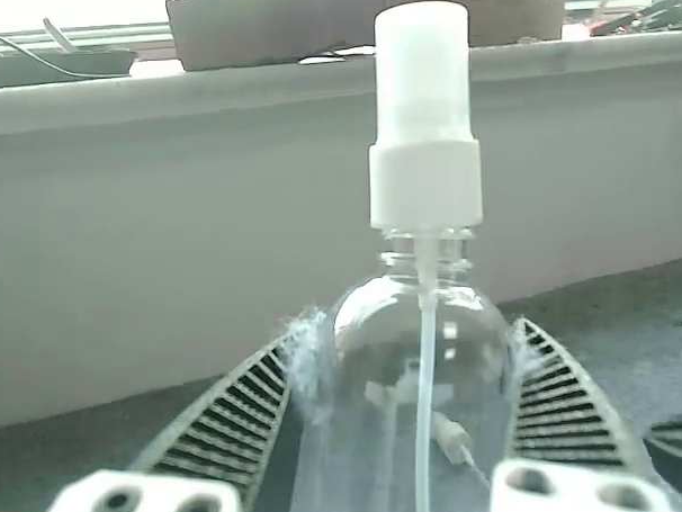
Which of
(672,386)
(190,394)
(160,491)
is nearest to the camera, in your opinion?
(160,491)

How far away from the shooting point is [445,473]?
0.340ft

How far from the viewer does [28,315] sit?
1.394ft

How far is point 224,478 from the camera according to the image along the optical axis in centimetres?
8.6

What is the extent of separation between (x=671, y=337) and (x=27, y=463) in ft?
1.802

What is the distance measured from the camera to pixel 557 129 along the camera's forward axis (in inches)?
20.83

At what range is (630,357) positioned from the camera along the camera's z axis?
431mm

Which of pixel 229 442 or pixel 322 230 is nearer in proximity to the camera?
pixel 229 442

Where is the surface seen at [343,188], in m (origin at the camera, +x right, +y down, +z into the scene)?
(0.003, -0.064, 0.477)

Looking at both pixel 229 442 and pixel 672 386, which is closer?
pixel 229 442

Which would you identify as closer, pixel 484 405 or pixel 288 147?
pixel 484 405

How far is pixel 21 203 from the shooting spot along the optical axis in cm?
40.1

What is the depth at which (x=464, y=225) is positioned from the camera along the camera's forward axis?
0.110 meters

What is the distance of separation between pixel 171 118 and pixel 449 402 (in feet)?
1.237

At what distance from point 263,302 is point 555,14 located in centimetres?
41.9

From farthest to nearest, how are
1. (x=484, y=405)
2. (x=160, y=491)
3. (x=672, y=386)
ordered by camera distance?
(x=672, y=386), (x=484, y=405), (x=160, y=491)

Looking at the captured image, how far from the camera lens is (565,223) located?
563mm

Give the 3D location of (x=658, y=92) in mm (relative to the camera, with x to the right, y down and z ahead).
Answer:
(348, -179, 555)

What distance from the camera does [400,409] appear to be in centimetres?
10.5

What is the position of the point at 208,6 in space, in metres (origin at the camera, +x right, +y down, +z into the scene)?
(-0.097, -0.184, 0.377)

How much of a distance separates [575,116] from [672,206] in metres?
0.188

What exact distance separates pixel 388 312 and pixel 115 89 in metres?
0.340

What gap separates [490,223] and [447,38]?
1.471ft
